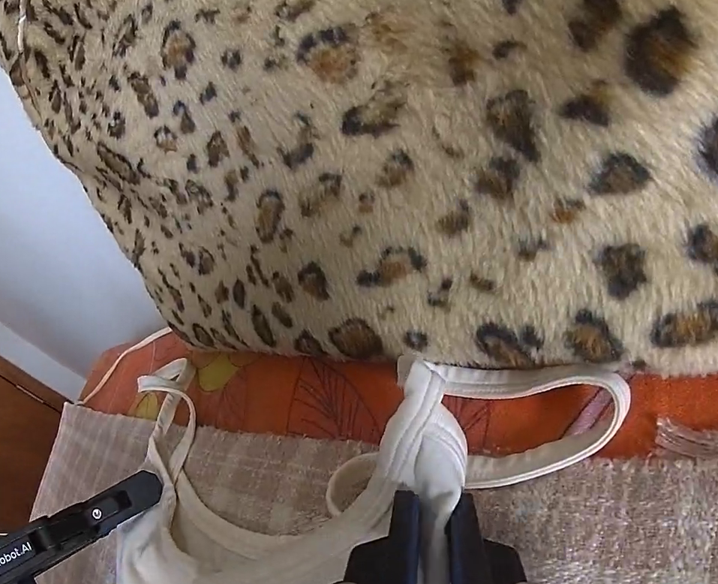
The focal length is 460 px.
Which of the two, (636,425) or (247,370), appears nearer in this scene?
(636,425)

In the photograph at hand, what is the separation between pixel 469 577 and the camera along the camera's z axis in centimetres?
7.4

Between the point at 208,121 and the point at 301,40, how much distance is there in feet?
0.19

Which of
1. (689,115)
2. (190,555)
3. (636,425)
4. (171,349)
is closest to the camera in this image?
(689,115)

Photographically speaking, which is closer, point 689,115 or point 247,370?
point 689,115

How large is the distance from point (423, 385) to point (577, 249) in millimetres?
62

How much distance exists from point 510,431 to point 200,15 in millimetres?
173

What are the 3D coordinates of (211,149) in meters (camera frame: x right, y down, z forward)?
(-0.059, -0.058, 0.171)

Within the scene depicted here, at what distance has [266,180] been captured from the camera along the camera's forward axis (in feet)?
0.54

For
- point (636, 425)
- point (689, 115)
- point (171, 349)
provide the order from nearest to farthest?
point (689, 115), point (636, 425), point (171, 349)

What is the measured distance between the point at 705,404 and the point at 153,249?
26.4cm

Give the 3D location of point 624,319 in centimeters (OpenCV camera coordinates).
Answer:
(6.6, 0.5, 10.2)

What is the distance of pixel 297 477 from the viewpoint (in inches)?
6.59

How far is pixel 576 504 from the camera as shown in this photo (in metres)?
0.10

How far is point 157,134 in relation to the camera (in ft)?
0.59

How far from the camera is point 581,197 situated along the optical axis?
0.10 meters

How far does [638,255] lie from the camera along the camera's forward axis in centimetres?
9.4

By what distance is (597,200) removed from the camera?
94mm

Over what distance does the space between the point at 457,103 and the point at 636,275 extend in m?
0.06

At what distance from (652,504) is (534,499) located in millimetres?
33

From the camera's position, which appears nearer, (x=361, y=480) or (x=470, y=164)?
(x=470, y=164)

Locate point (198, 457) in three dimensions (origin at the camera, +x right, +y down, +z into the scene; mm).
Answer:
(-88, 84, 225)

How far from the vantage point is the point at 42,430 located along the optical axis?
1.34m
